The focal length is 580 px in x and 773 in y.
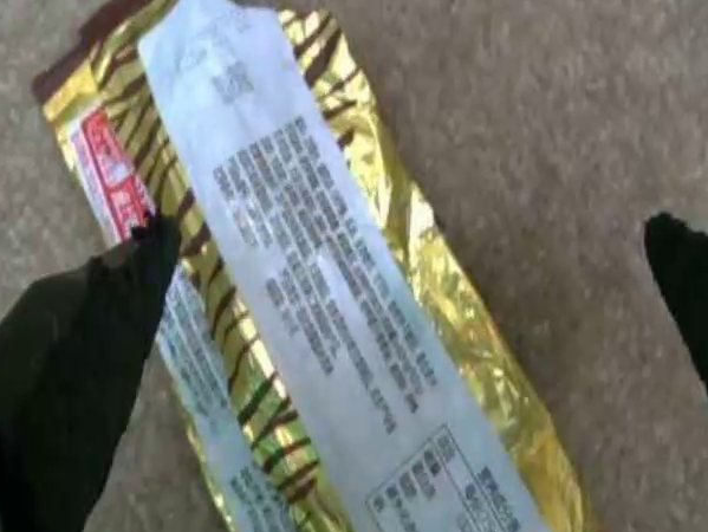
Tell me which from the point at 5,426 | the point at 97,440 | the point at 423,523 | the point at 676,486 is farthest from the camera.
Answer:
the point at 676,486

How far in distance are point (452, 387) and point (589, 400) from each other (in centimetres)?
4.6

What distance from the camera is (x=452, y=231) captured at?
0.155 meters

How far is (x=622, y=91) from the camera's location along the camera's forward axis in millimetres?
163

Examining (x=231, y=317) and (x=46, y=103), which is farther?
(x=46, y=103)

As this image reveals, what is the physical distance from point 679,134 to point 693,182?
0.44 inches

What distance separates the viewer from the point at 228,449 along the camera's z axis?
5.28 inches

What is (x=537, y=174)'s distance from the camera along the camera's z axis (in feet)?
0.519

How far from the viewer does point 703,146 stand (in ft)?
0.531

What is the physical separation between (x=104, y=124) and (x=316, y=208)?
0.191 feet

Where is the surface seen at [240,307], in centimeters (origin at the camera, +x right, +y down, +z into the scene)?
(-2.5, 0.7, 12.9)

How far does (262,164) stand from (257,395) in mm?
39

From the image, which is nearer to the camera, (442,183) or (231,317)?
(231,317)

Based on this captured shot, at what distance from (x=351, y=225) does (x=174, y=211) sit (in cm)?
4.1

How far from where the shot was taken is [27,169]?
152 millimetres

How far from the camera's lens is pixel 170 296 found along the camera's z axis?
13.7cm

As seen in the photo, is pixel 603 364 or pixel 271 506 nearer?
pixel 271 506

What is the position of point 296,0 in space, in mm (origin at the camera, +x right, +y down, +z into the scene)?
(-16, -56, 162)

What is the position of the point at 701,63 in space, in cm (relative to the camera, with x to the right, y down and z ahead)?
(10.2, -4.5, 16.5)

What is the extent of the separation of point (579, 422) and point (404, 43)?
90 mm

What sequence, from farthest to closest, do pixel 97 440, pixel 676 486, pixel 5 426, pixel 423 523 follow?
1. pixel 676 486
2. pixel 423 523
3. pixel 97 440
4. pixel 5 426

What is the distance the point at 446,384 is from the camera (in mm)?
129

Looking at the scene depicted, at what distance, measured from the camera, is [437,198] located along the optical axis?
6.14 inches
